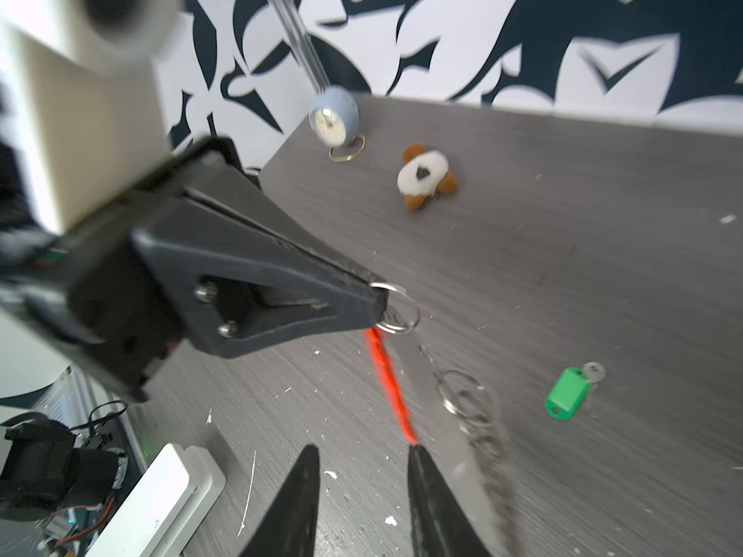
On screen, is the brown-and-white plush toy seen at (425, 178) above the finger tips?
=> Yes.
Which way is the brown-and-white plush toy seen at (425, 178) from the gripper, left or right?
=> It's right for the brown-and-white plush toy seen at (425, 178).
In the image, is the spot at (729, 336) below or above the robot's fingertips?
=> In the image, the spot at (729, 336) is above the robot's fingertips.
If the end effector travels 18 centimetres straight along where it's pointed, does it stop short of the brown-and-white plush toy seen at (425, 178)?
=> Yes.
